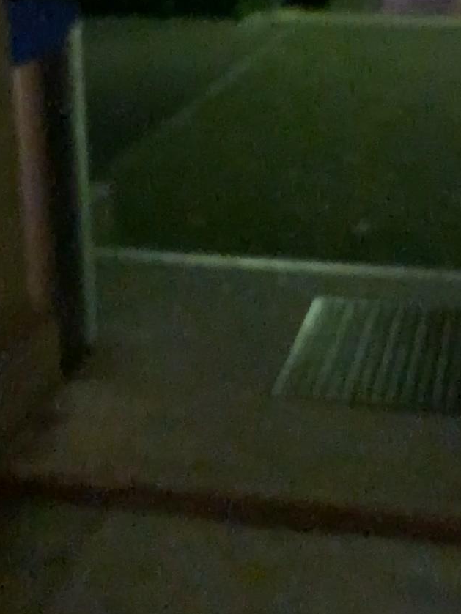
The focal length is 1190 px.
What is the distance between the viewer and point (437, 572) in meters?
2.56

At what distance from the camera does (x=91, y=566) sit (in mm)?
2615

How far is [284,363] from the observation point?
11.4 feet

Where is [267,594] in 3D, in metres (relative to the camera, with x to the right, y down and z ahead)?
(0.08, 0.57, 2.51)

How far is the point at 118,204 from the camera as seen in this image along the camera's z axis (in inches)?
191

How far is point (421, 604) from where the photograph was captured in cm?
246

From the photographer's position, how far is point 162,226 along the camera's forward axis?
183 inches

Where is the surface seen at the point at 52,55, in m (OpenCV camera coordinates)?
(-0.50, -0.69, 3.27)

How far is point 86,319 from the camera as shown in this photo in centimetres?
372

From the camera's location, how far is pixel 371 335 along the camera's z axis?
11.9 feet

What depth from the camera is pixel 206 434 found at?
310 centimetres
